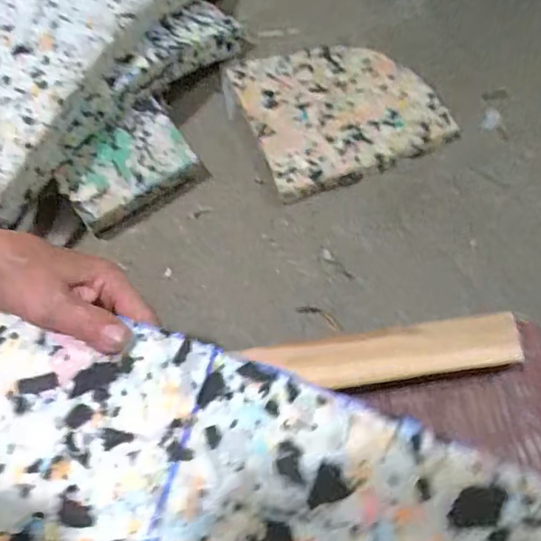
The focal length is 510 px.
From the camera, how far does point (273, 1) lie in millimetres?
865

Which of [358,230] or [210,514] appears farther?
[358,230]

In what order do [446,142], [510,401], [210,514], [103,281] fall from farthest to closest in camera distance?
[446,142] → [510,401] → [103,281] → [210,514]

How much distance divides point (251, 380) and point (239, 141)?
448mm

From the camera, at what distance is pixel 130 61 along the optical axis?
23.72 inches

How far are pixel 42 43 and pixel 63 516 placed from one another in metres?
0.475

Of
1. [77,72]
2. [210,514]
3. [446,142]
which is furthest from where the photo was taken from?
[446,142]

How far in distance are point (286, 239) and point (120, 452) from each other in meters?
0.356

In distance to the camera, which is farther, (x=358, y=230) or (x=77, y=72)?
(x=358, y=230)

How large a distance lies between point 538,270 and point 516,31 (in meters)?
0.522

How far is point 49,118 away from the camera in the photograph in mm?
516

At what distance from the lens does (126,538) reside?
0.272 m

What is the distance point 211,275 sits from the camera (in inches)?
22.98

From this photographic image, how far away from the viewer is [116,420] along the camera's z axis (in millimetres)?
303

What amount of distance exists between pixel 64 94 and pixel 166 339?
33.8cm

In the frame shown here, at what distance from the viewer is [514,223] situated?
0.603 metres

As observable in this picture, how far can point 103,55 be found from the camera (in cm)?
56.1

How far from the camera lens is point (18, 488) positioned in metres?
0.285

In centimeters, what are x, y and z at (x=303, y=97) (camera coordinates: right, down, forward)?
(4.6, -24.2, 71.1)

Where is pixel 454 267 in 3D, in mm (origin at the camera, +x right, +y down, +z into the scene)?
(212, -4, 587)

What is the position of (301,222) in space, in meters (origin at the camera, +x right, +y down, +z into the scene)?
(0.038, -0.057, 0.612)

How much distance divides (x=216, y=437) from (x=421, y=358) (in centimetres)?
21.8

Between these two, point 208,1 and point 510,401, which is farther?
point 208,1
